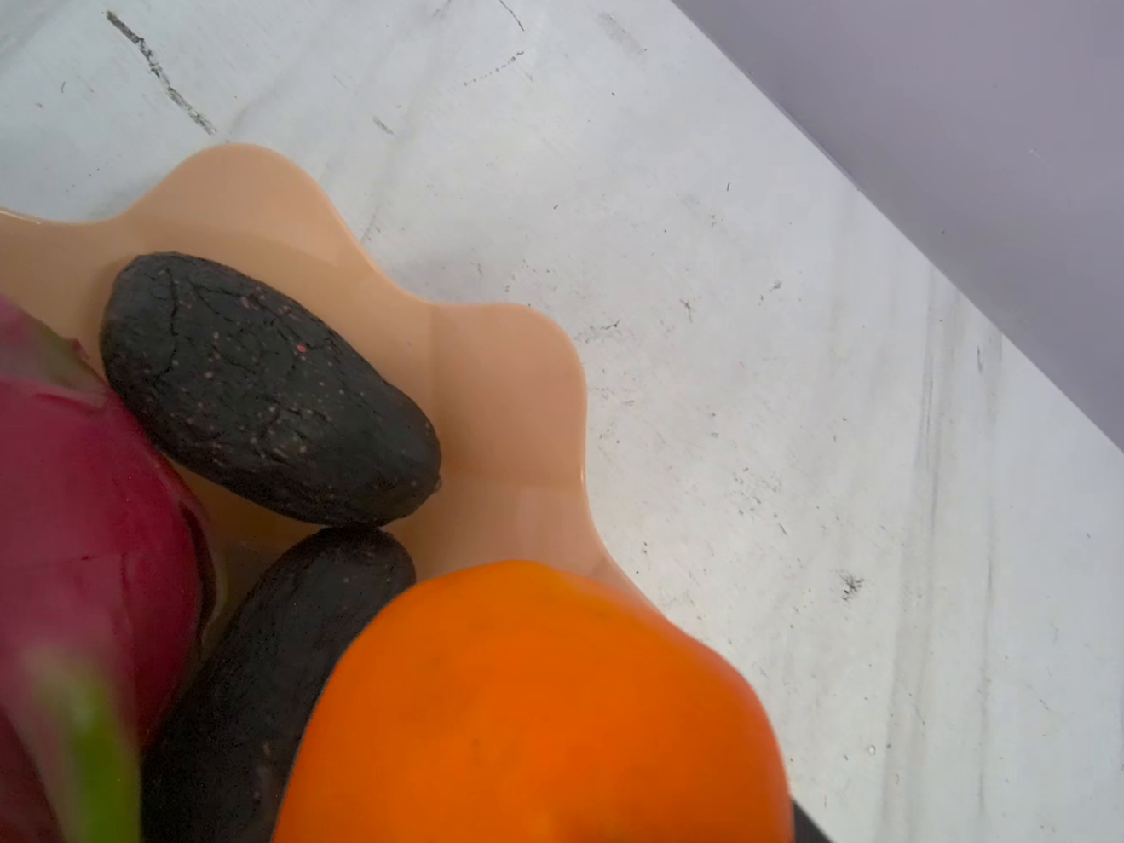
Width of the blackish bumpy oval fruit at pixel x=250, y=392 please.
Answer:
about 4.6 cm
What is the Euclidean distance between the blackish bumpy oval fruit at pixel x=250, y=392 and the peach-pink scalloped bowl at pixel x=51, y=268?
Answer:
about 6.5 cm
